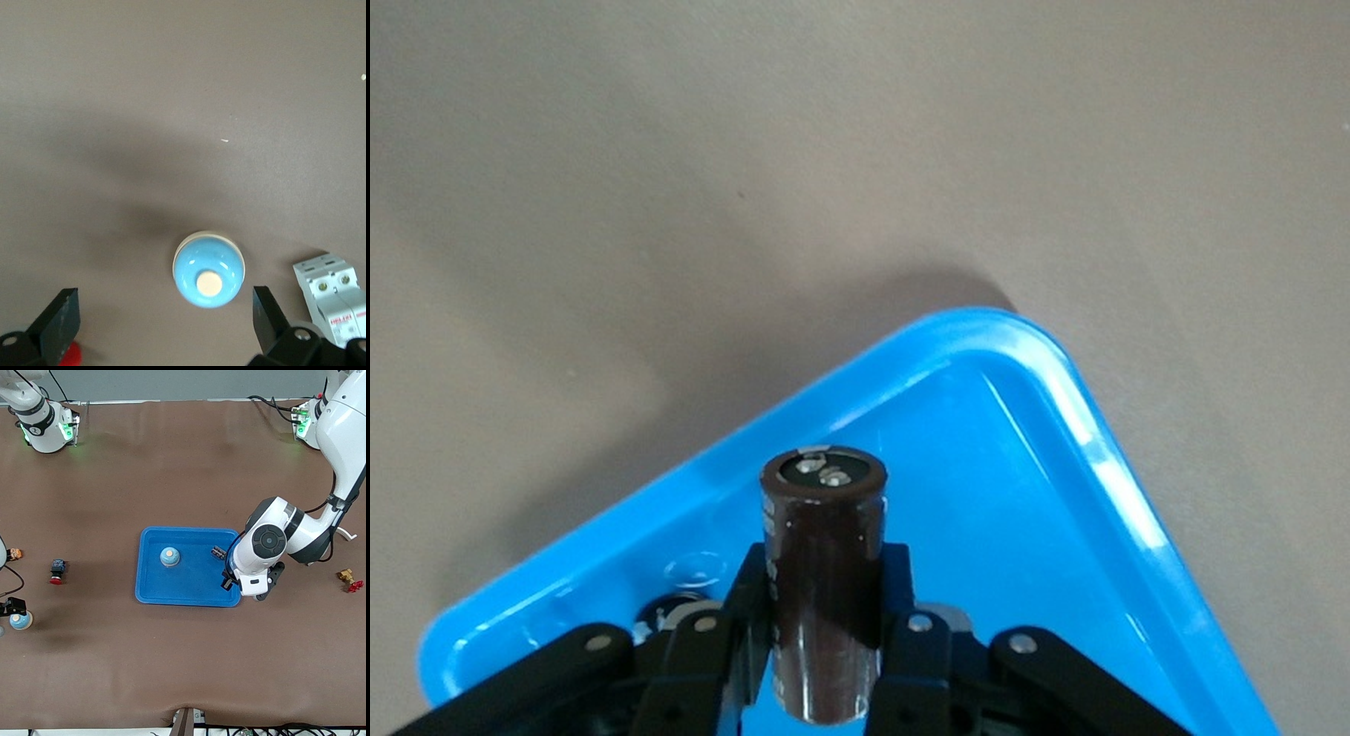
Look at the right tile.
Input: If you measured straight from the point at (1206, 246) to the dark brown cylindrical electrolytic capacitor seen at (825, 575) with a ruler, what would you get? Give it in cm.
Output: Around 16.5 centimetres.
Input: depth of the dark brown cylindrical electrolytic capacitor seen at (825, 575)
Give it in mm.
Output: 134 millimetres, roughly.
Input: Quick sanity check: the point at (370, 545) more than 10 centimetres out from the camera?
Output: Yes.
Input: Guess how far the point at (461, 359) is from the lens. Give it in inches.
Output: Somewhere near 8.4 inches.
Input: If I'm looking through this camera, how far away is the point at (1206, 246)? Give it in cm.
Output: Close to 19.8 centimetres.
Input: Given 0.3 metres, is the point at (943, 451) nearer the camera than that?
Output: Yes.
